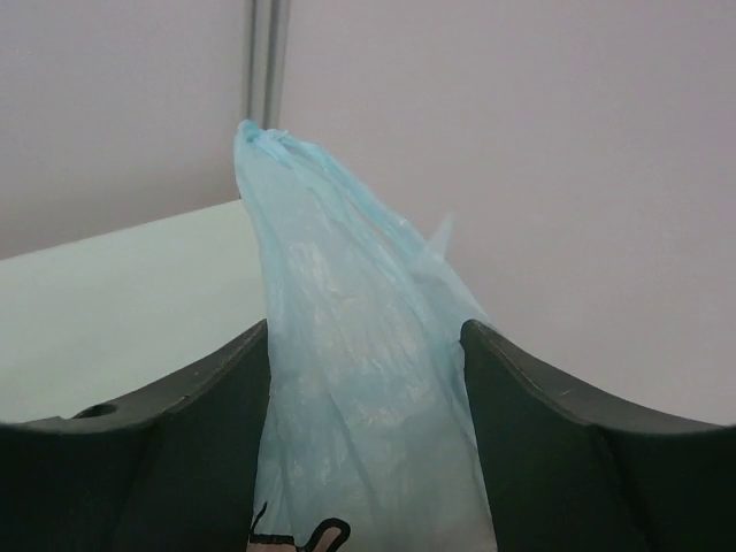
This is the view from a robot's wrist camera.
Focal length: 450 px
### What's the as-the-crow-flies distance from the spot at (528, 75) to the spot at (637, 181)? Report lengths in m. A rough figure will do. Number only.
0.10

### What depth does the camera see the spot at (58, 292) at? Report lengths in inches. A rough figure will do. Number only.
15

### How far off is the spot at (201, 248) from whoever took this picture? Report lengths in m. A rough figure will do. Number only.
0.46

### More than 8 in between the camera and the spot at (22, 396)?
yes

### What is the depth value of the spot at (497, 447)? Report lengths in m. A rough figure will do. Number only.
0.11

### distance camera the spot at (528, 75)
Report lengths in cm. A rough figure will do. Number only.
30

